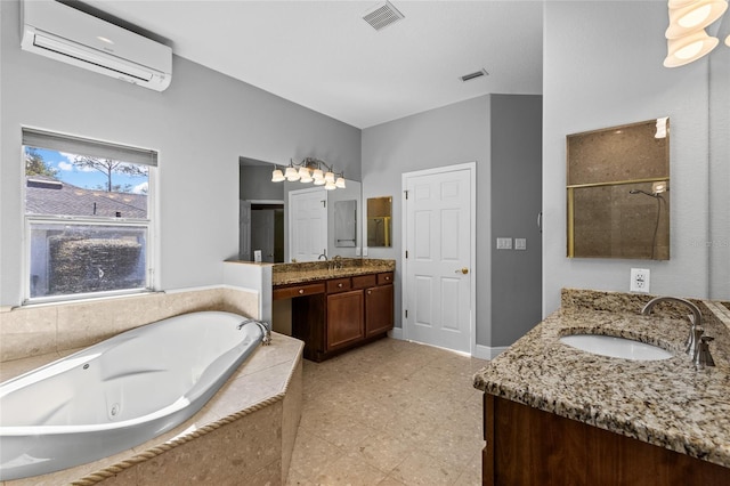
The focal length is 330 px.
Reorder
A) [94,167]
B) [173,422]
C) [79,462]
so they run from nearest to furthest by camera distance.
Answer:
[79,462] < [173,422] < [94,167]

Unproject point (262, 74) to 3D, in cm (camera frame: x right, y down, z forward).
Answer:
(-90, -149, 288)

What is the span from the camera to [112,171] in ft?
7.69

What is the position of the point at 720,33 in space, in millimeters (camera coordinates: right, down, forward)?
(1373, -809, 1262)

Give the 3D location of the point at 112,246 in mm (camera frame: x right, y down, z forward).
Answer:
(-1816, 29, 2346)

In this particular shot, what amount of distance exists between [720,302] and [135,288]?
3298 millimetres

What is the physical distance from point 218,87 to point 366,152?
191 centimetres

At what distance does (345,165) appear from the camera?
4.06 metres

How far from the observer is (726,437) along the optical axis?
0.61 meters

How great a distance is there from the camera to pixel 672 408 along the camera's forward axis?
2.33 feet

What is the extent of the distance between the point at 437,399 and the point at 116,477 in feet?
6.53

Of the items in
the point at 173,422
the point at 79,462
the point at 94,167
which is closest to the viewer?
the point at 79,462

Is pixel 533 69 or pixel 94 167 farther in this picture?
pixel 533 69

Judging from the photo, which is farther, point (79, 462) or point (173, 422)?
point (173, 422)

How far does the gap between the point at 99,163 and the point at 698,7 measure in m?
3.24

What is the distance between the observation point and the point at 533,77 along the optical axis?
9.49 ft

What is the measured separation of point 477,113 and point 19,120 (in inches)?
139

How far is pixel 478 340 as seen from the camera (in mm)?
3350

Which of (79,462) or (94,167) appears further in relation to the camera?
(94,167)

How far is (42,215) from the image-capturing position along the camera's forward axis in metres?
2.03

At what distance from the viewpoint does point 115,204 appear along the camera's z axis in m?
2.35

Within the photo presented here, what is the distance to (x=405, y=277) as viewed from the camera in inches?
152

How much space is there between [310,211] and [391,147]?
50.1 inches
